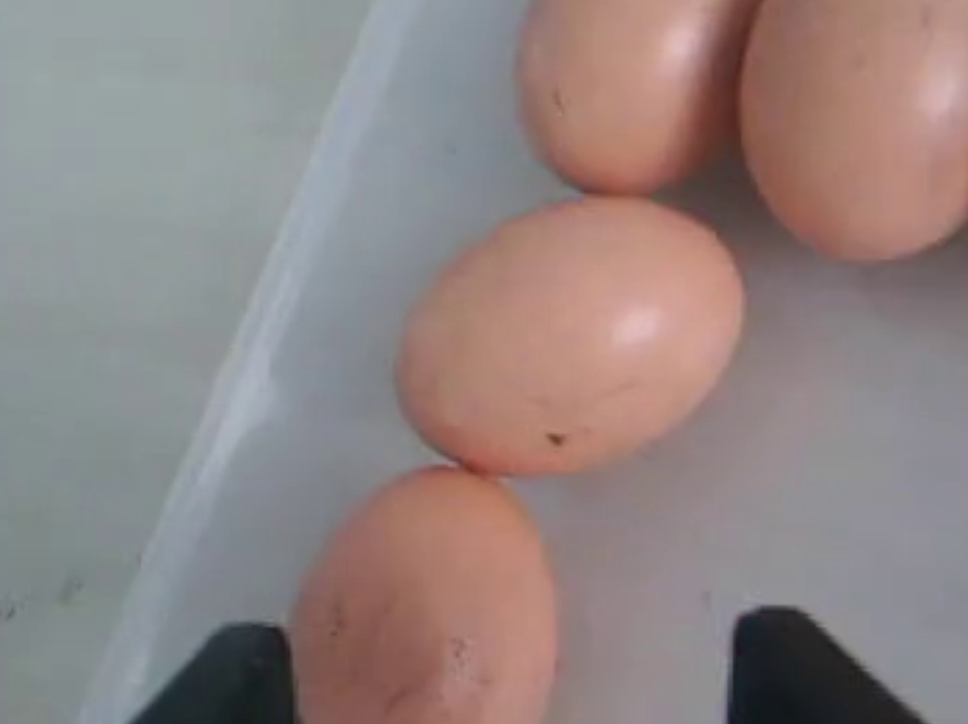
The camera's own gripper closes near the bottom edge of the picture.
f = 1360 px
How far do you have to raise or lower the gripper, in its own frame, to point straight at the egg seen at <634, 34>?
It's 45 millimetres up.
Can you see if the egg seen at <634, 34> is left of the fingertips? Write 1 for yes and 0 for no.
0
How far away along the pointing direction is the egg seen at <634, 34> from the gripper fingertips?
105 millimetres along the approach axis.
